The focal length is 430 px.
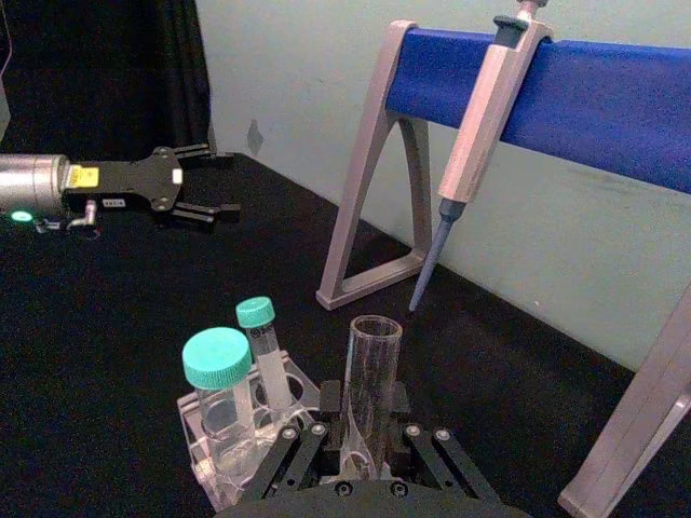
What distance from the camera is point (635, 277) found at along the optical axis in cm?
36.9

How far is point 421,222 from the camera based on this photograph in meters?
0.49

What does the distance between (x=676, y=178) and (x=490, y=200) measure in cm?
23.9

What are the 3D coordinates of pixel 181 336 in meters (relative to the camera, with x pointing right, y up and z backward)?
(-0.156, -0.075, -0.411)

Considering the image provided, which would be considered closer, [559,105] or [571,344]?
[559,105]

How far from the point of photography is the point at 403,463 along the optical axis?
0.14 m

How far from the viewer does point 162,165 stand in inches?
15.81

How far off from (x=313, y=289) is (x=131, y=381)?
20.5cm

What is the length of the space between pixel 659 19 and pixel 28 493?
543 millimetres

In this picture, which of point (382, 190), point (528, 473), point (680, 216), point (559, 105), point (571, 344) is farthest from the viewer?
point (382, 190)

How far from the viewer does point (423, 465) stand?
0.12 m

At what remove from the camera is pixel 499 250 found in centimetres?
47.0

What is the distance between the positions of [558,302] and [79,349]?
0.47m

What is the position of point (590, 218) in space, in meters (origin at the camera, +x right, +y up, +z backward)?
(0.225, 0.037, -0.384)

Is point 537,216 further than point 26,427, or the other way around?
point 537,216

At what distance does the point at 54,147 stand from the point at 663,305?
40.21 inches

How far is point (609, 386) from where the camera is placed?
36.7 cm

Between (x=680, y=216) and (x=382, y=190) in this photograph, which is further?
(x=382, y=190)

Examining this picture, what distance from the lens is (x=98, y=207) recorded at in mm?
378

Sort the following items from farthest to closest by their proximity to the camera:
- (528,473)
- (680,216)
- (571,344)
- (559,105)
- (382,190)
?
(382,190) > (571,344) > (680,216) > (528,473) > (559,105)

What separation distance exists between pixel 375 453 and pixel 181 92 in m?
0.97

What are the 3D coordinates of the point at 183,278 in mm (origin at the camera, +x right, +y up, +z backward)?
(-187, -23, -496)

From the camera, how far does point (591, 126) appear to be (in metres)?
0.25
